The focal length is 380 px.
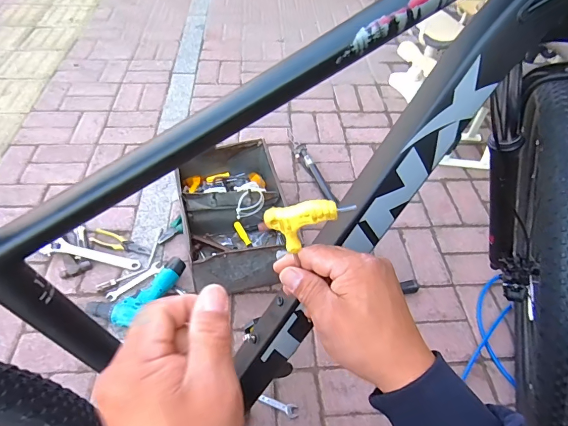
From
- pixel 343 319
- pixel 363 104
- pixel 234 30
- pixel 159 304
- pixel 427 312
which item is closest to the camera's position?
pixel 159 304

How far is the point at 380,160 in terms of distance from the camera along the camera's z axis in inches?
15.62

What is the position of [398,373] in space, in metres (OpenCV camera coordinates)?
(0.082, 0.115, 0.274)

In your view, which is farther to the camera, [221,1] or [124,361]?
[221,1]

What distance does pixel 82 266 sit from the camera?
1007 mm

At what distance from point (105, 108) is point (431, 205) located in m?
1.213

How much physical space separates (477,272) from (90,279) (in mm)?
1035

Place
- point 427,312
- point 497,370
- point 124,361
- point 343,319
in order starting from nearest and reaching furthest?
point 124,361 → point 343,319 → point 497,370 → point 427,312

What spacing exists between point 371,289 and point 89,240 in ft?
3.237

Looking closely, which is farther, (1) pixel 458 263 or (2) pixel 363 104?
(2) pixel 363 104

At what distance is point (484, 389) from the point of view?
33.92 inches

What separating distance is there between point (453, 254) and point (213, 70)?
1.195 m

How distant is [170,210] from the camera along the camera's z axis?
1156mm

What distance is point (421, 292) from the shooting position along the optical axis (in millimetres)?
1022

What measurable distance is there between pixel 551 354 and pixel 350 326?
0.974 feet

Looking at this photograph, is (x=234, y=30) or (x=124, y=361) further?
(x=234, y=30)

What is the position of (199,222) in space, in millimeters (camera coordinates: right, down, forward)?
(-228, 25, 1037)

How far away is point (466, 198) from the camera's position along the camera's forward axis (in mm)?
1236

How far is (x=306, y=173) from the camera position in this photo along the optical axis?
1.270 metres

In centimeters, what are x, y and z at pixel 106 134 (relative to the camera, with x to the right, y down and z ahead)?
(-63.0, -28.1, 136.1)

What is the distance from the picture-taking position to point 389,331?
27.8 cm

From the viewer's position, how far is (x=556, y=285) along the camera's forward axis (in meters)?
0.416

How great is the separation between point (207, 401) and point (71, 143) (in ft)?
4.397
